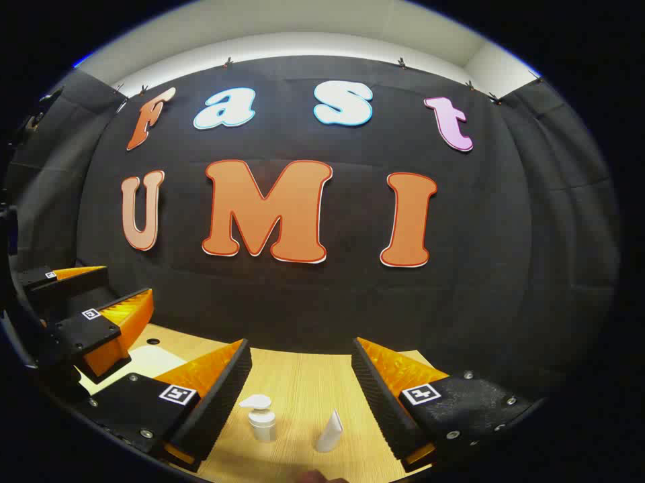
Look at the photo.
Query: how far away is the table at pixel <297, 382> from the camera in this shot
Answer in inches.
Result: Approximately 19.6 inches.
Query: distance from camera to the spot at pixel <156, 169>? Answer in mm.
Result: Approximately 540 millimetres.
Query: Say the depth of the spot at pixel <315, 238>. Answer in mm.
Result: Approximately 584 millimetres.
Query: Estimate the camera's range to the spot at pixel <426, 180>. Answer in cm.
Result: Approximately 59.1 centimetres.
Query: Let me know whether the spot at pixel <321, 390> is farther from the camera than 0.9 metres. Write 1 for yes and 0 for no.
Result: 0
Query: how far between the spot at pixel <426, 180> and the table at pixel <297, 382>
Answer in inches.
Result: Approximately 30.7 inches.
